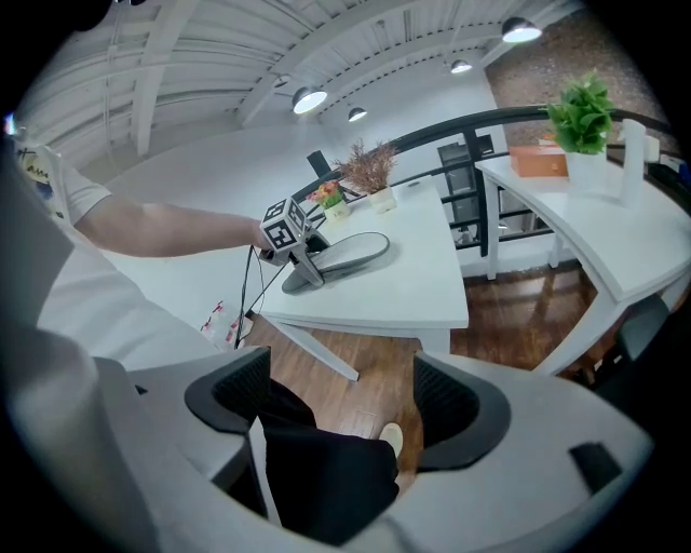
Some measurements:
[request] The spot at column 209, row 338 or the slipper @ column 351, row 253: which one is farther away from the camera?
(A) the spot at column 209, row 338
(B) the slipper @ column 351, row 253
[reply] (A) the spot at column 209, row 338
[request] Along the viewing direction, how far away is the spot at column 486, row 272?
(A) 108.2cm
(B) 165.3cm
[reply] (A) 108.2cm
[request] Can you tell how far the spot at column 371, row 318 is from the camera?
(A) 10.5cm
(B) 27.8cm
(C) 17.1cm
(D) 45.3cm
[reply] (B) 27.8cm
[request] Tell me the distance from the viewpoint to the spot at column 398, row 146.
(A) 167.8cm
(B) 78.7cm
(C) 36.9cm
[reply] (B) 78.7cm
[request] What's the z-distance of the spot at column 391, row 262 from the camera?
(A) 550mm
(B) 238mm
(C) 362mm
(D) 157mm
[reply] (C) 362mm
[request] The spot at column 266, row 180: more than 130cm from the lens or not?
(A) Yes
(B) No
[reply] (A) Yes
